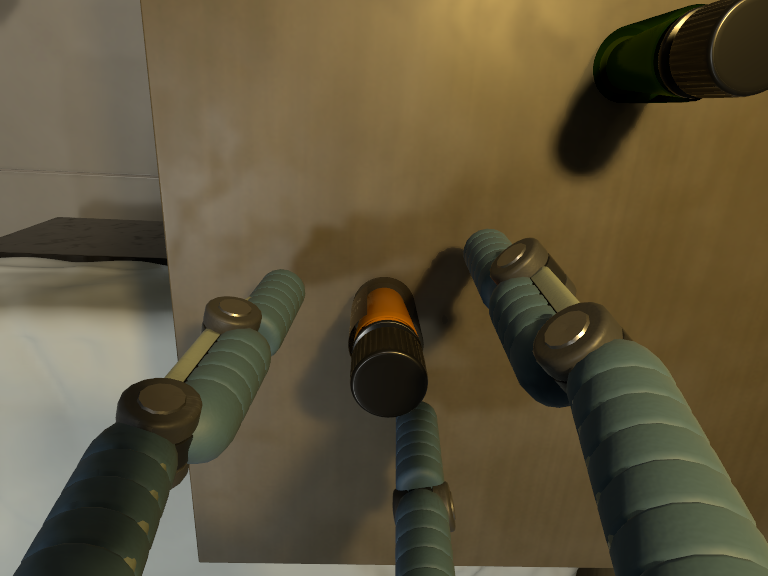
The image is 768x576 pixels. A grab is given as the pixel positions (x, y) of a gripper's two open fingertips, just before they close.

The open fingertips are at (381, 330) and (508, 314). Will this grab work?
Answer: No

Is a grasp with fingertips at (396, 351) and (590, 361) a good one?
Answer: No

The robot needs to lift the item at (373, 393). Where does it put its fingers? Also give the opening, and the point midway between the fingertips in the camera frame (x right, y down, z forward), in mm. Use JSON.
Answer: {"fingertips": [[321, 338], [452, 333]], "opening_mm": 44, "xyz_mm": [1, 16, 167]}

